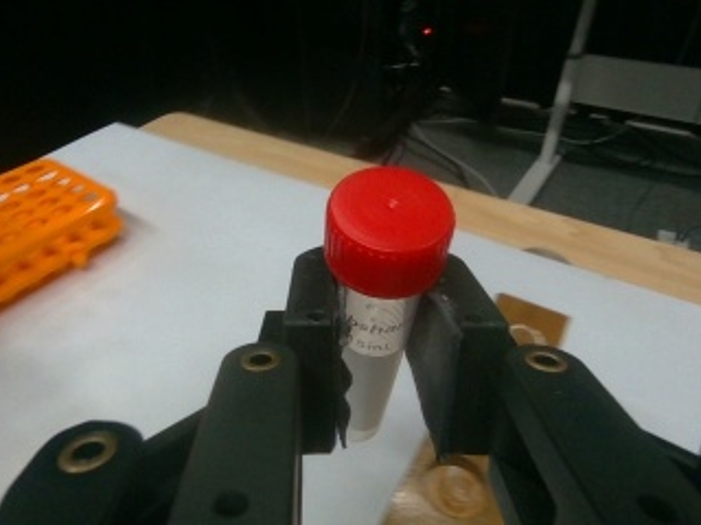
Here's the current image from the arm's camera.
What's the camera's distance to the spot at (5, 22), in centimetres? 95.5 centimetres, roughly.
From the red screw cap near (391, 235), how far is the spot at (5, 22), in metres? Roughly 1.247 metres.
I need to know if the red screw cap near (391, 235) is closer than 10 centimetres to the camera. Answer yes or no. Yes.
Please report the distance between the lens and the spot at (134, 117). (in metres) The depth is 1.352 metres.
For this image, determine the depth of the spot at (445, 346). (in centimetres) Approximately 7.7 centimetres.
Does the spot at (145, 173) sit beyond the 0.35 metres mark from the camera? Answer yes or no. Yes.
